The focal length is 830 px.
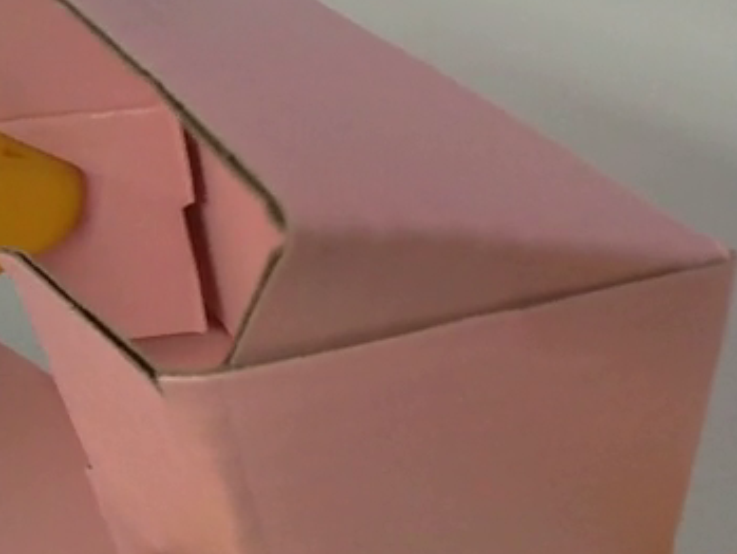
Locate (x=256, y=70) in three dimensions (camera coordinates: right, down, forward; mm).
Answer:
(-12, -23, 94)

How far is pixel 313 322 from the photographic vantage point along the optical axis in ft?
0.22

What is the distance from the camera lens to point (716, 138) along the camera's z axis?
1.210 ft

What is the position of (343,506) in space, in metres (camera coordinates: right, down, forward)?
(-0.002, 0.021, 0.075)

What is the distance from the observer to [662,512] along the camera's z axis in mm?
92

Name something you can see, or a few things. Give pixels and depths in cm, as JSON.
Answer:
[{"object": "box", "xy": [438, 470], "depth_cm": 7.7}]

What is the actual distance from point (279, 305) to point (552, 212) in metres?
0.03

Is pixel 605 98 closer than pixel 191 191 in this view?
No

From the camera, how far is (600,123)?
39.3cm

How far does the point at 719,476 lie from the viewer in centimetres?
28.3

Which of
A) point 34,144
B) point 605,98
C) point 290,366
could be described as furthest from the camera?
point 605,98

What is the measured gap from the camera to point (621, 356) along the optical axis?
0.257ft

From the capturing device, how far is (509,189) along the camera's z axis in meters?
0.08

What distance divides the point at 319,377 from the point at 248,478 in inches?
0.43

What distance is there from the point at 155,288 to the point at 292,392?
0.14m

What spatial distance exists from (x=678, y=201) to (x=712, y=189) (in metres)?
0.02

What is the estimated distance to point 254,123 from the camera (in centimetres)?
8.1

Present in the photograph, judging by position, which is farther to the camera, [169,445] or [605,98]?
[605,98]
